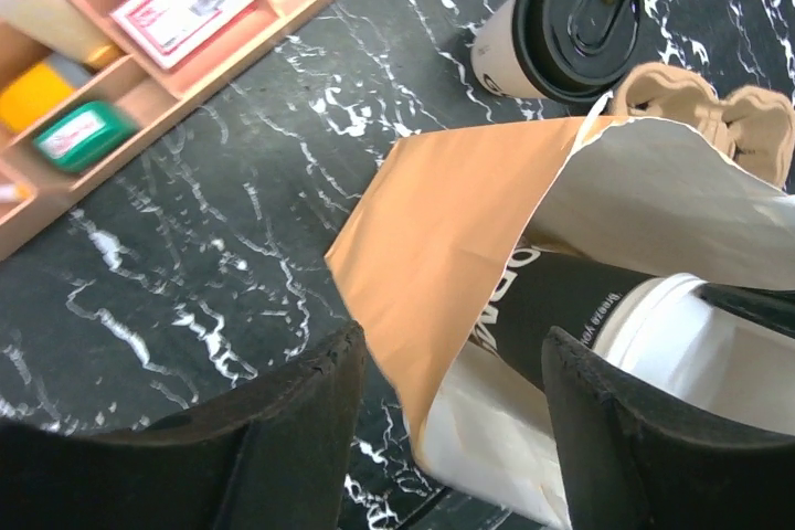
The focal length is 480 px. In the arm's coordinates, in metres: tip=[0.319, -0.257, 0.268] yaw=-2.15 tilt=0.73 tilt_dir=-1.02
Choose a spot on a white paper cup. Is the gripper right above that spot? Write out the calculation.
White paper cup: pixel (502, 55)
Going straight down, the gripper lands at: (345, 226)
Gap right in the image ≈ 0.096 m
Gap up in the image ≈ 0.116 m
Image right, in the arm's axes = (cos(yaw), sin(yaw)) = (cos(-2.15), sin(-2.15)) = (-0.547, -0.837)
Image up, in the arm's axes = (-sin(yaw), cos(yaw)) = (0.837, -0.547)
Move = gap right × image right + gap up × image up = 0.096 × (-0.547, -0.837) + 0.116 × (0.837, -0.547) = (0.045, -0.144) m
Goal = tip + move = (0.319, -0.257) + (0.045, -0.144) = (0.364, -0.401) m
Length of the move = √(0.045² + (-0.144)²) = 0.151 m
Lined up (within 0.02 m)? 0.151 ≥ 0.02, so no
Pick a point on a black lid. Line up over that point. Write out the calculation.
Black lid: pixel (580, 39)
Going straight down, the gripper lands at: (345, 226)
Gap right in the image ≈ 0.125 m
Gap up in the image ≈ 0.119 m
Image right, in the arm's axes = (cos(yaw), sin(yaw)) = (cos(-2.15), sin(-2.15)) = (-0.547, -0.837)
Image up, in the arm's axes = (-sin(yaw), cos(yaw)) = (0.837, -0.547)
Move = gap right × image right + gap up × image up = 0.125 × (-0.547, -0.837) + 0.119 × (0.837, -0.547) = (0.031, -0.170) m
Goal = tip + move = (0.319, -0.257) + (0.031, -0.170) = (0.350, -0.427) m
Length of the move = √(0.031² + (-0.170)²) = 0.173 m
Already lined up (within 0.02 m)? 0.173 ≥ 0.02, so no
